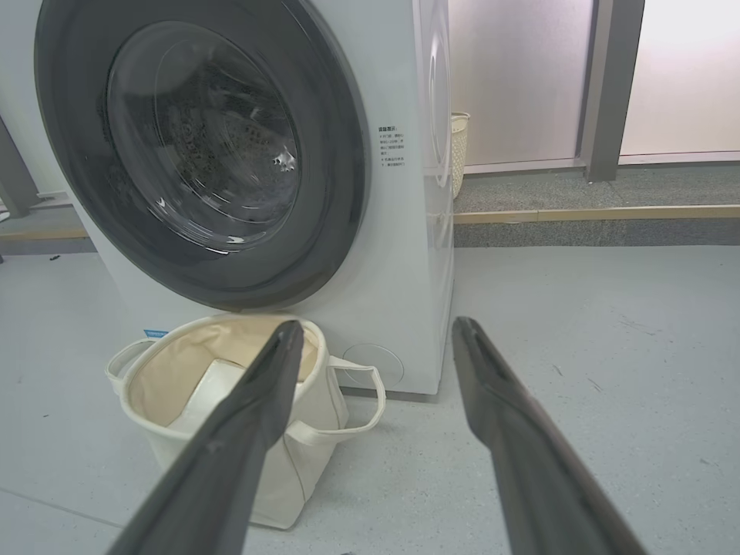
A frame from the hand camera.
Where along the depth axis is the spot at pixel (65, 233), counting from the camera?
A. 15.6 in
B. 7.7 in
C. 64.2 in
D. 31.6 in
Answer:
C.
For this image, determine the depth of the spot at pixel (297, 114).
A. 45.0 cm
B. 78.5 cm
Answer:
A.
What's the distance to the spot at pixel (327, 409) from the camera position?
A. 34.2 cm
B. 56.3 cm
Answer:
B.
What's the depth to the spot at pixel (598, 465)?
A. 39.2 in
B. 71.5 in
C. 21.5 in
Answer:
C.
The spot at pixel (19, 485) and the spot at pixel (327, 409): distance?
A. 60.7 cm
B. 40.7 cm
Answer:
A.
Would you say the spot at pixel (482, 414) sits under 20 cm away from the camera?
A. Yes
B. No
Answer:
A.
